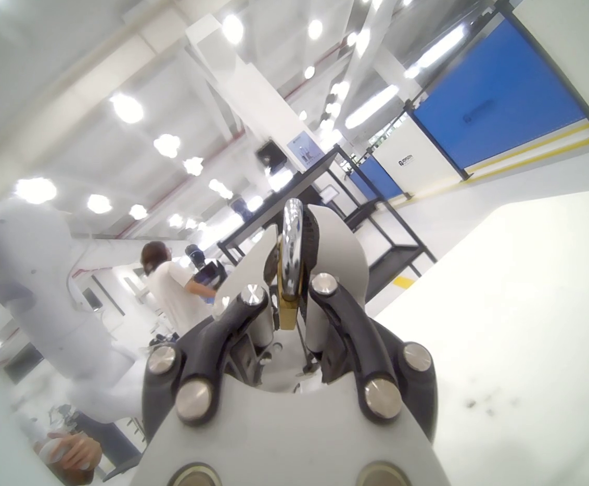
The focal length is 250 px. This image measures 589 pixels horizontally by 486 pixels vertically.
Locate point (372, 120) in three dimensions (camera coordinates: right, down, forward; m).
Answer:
(2.017, -3.172, 6.156)

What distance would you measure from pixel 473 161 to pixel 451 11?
18.192 feet

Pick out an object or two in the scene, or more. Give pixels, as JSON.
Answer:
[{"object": "chrome shackle", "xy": [294, 241]}, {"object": "lock", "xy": [289, 307]}]

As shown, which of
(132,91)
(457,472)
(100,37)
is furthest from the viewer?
(132,91)

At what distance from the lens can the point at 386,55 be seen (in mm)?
5060

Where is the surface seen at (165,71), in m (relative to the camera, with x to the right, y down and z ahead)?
(-1.693, -2.258, 3.074)

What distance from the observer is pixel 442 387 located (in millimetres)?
328

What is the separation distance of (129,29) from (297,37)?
2.62 m

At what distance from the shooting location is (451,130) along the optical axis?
2.35 meters

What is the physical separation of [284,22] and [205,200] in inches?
166.96

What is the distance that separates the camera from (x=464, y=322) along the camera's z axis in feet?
1.28

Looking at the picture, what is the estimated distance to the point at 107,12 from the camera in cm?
222.4

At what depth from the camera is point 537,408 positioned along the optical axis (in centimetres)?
22.4

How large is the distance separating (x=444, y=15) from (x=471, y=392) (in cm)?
801.3

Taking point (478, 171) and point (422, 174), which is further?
point (422, 174)

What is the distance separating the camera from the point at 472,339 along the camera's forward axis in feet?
1.16

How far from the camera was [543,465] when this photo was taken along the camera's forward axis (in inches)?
7.30

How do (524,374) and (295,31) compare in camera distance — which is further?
(295,31)
